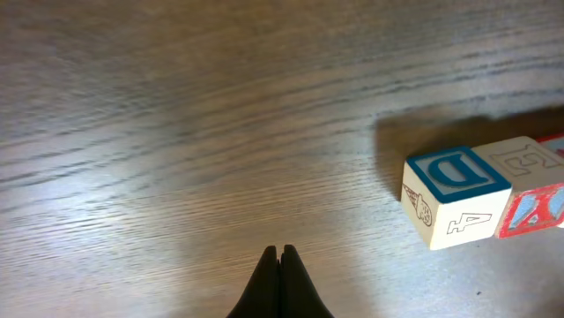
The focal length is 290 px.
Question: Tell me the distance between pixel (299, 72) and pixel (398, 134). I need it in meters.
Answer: Around 0.053 m.

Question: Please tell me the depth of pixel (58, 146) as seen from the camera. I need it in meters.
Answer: Around 0.105 m.

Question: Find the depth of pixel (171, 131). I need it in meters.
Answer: Around 0.108 m.

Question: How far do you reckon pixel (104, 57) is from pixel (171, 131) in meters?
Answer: Around 0.032 m.

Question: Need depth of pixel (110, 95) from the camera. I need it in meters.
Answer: Around 0.097 m.

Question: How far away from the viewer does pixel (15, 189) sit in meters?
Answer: Around 0.114 m.

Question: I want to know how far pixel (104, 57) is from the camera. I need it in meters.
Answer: Around 0.090 m.

